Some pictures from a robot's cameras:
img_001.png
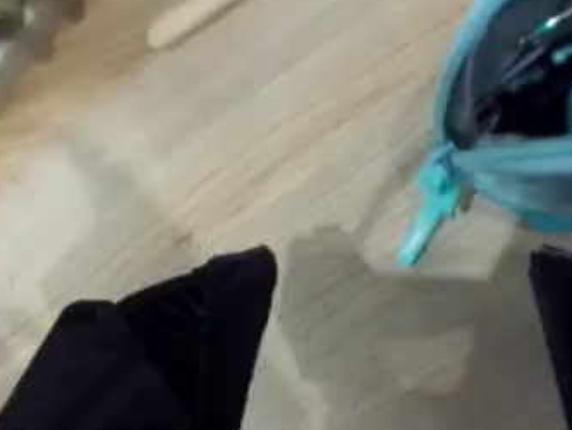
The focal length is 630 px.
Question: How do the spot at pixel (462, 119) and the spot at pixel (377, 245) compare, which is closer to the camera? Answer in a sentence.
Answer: Weighing the spot at pixel (462, 119) against the spot at pixel (377, 245) for camera distance, the nearer is the spot at pixel (462, 119).

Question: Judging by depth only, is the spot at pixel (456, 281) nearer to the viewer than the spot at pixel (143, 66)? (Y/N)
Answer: Y

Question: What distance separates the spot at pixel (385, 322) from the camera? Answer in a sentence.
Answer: The camera sees the spot at pixel (385, 322) at a depth of 25.0 cm.

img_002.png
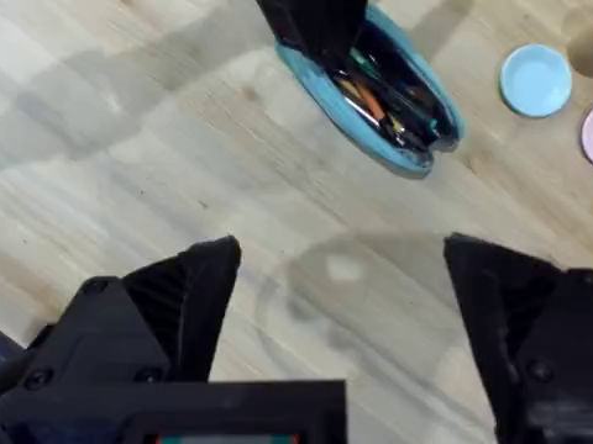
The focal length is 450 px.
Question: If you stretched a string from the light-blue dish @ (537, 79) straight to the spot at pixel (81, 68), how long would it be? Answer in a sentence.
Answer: A string stretched from the light-blue dish @ (537, 79) to the spot at pixel (81, 68) would measure 50.0 cm.

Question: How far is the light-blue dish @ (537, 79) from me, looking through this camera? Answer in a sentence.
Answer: Looking through the camera, the light-blue dish @ (537, 79) is about 47.5 cm away.

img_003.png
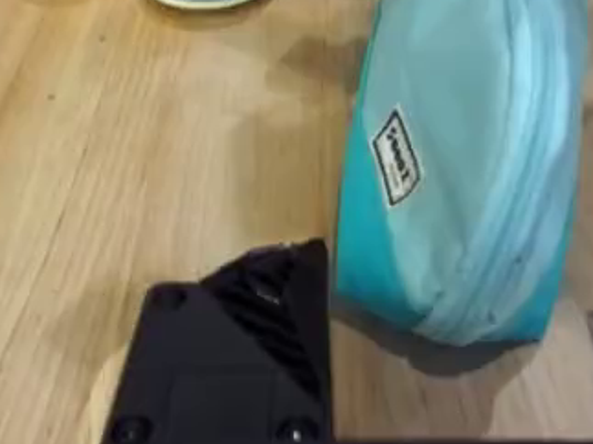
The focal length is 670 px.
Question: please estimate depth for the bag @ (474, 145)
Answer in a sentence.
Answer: The distance between the lens and the bag @ (474, 145) is 19.2 cm.

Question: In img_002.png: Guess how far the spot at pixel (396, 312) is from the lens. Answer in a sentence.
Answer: The range from the camera to the spot at pixel (396, 312) is 49.5 cm.

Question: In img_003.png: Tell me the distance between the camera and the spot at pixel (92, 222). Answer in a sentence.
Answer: Measured from the camera, the spot at pixel (92, 222) is 27.5 cm away.

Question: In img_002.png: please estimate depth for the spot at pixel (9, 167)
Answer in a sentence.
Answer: The depth of the spot at pixel (9, 167) is 51.5 cm.

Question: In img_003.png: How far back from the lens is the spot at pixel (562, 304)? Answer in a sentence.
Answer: Measured from the camera, the spot at pixel (562, 304) is 23.7 cm away.

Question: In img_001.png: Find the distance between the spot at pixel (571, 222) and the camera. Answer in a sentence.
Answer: The spot at pixel (571, 222) is at a depth of 21.2 cm.

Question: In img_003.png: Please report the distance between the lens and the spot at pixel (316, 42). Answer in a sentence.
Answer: The distance between the lens and the spot at pixel (316, 42) is 35.6 cm.

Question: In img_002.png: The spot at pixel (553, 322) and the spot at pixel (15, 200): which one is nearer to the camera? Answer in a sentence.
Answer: Of the spot at pixel (553, 322) and the spot at pixel (15, 200), the shallower in depth is the spot at pixel (553, 322).

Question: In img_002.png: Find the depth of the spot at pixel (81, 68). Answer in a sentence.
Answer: From where the picture was taken, the spot at pixel (81, 68) is about 51.1 cm away.

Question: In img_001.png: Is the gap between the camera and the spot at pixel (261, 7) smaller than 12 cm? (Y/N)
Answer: N

